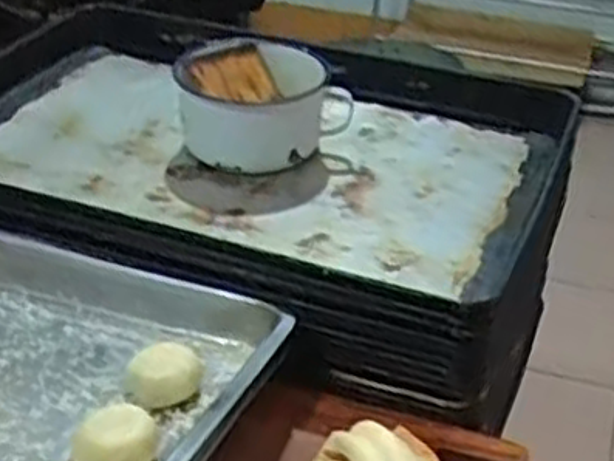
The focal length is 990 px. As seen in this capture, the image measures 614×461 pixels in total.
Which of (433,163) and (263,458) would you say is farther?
(433,163)

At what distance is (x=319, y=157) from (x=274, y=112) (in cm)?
7.6

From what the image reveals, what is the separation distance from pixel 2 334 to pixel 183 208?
0.21 metres

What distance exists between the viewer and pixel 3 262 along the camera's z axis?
84.7cm

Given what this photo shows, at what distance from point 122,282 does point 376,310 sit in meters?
0.22

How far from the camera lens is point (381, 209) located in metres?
0.92

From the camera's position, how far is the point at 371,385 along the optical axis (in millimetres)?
797

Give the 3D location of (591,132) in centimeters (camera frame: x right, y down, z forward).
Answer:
(78.1, -26.9, 271.7)

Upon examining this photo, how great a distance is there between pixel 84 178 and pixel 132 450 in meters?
0.38

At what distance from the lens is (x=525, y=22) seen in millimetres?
2849

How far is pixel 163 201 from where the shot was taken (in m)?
0.93

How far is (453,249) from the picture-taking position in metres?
0.85

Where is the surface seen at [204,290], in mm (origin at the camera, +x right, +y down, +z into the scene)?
(-82, 48, 796)

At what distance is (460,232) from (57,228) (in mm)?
345

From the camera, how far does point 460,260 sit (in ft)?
2.75

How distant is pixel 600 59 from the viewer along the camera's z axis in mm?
2816

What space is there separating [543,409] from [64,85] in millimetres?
1068

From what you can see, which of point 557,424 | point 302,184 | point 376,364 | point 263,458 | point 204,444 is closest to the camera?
point 204,444

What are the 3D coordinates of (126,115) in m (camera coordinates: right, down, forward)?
(-0.191, -0.121, 1.048)

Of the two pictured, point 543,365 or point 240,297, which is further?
point 543,365

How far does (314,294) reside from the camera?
30.36 inches

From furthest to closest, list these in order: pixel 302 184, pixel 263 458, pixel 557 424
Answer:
1. pixel 557 424
2. pixel 302 184
3. pixel 263 458

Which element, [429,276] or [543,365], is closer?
[429,276]
